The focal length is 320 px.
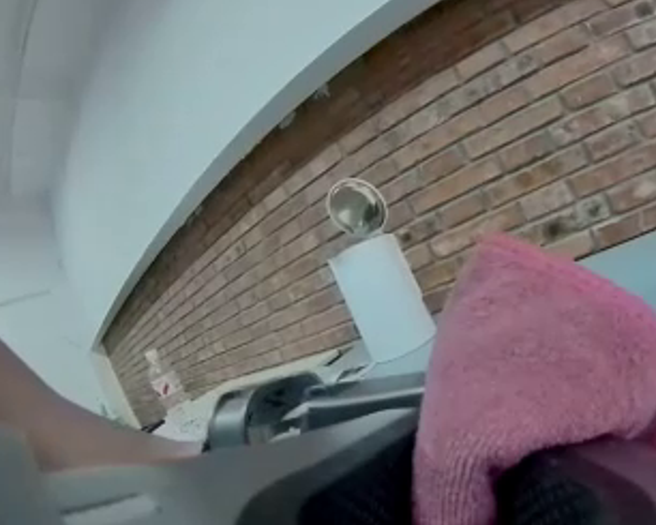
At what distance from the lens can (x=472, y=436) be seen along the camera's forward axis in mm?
70

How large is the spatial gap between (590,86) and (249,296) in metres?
1.21

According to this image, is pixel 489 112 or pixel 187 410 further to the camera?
pixel 187 410

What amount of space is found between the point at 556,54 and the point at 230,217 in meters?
1.12

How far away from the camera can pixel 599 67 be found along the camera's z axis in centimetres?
41.5

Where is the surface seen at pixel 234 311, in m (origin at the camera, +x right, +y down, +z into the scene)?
(-0.366, 0.189, 1.337)

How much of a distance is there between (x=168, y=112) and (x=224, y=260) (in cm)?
57.2

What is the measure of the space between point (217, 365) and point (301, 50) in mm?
1333

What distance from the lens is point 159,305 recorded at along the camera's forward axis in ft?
6.07

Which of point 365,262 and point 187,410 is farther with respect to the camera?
point 187,410

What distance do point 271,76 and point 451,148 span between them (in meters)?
0.49

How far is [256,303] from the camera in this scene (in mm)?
1228

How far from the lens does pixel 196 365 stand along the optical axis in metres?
1.71

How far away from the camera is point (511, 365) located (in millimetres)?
78

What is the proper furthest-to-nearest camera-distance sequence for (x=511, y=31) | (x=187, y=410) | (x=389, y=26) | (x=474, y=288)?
(x=187, y=410), (x=389, y=26), (x=511, y=31), (x=474, y=288)

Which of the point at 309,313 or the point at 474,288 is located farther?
the point at 309,313

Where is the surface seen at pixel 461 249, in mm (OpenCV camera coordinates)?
(295, -29, 685)

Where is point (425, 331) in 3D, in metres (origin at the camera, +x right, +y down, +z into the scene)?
(0.170, 0.126, 0.566)

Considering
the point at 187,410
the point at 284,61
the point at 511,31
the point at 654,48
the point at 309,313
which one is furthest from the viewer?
the point at 309,313

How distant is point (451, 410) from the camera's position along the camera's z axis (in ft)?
0.26

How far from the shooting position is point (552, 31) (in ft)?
1.51

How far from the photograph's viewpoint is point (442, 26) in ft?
2.00

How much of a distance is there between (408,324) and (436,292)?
223mm
